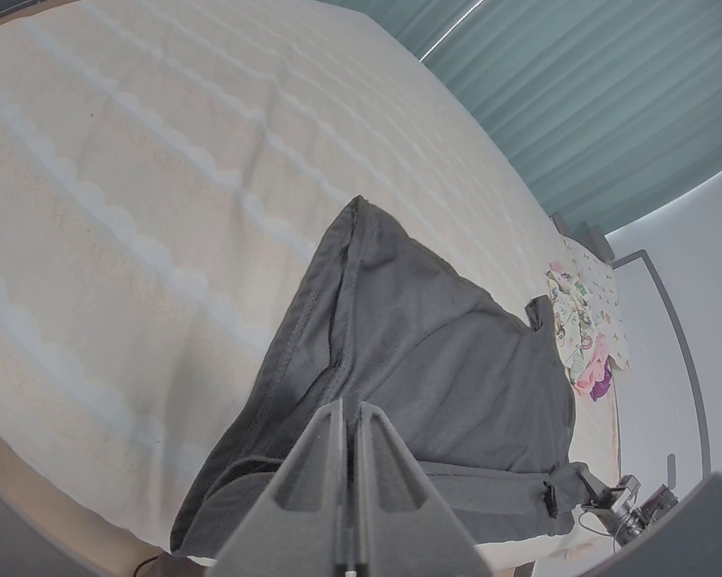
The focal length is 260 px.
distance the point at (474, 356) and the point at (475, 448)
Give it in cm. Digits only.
9.8
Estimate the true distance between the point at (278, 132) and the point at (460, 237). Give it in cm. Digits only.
28.8
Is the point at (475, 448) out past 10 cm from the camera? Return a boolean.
True
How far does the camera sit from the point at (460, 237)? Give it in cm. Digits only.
38.1
